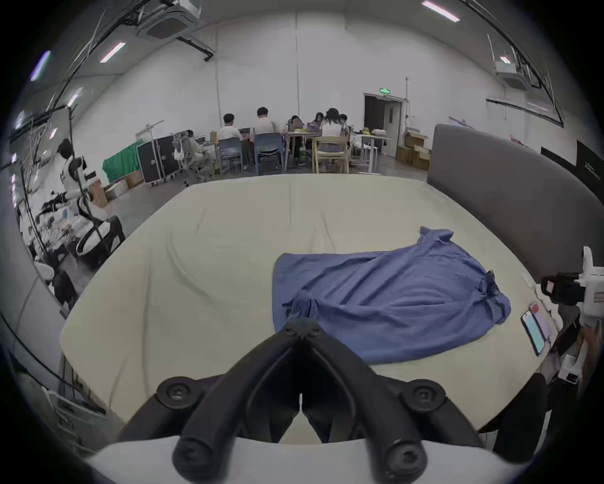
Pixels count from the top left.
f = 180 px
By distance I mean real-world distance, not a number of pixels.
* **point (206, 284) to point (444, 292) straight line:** 641 mm
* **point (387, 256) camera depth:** 493 mm
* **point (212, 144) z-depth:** 3227 mm
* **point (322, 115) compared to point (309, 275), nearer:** point (309, 275)
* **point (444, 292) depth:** 368 mm
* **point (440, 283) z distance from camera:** 391 mm
